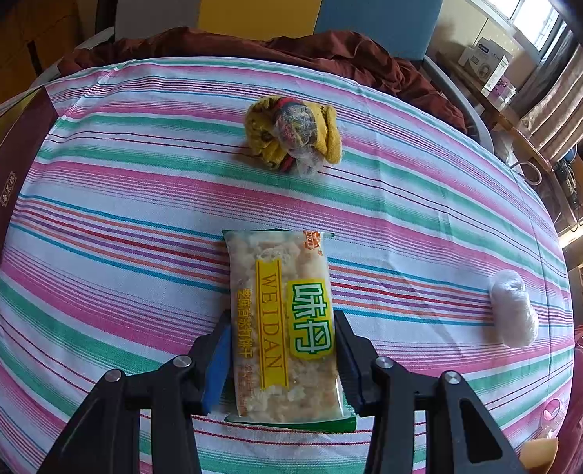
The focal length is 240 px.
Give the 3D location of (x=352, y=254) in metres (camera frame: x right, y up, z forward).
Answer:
(0.039, -0.011, 0.153)

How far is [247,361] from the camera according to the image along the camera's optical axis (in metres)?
0.096

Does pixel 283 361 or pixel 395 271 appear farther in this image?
pixel 395 271

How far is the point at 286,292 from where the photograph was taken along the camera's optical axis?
10.9cm

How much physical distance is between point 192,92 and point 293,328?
9.38 inches

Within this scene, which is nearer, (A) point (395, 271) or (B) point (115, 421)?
(B) point (115, 421)

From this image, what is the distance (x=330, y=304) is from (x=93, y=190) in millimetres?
181

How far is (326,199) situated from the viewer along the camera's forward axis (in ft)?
0.555

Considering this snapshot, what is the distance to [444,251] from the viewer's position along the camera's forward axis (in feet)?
0.566

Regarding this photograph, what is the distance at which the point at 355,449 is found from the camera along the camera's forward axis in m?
0.094

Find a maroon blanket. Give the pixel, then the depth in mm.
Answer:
(327, 52), 335 mm

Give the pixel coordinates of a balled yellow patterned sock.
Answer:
(294,135)

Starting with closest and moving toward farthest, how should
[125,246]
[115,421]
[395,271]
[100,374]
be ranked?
1. [115,421]
2. [100,374]
3. [125,246]
4. [395,271]

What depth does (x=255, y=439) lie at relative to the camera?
0.091 metres

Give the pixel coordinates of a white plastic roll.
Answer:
(513, 311)

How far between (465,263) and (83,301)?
29.1 centimetres

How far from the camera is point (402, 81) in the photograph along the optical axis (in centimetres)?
41.1

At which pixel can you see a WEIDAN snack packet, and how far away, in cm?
(284, 276), 11.3 cm

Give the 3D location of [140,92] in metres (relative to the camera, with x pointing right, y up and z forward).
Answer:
(-0.163, 0.164, 0.192)

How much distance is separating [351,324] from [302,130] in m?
0.120

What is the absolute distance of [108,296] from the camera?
10.7cm
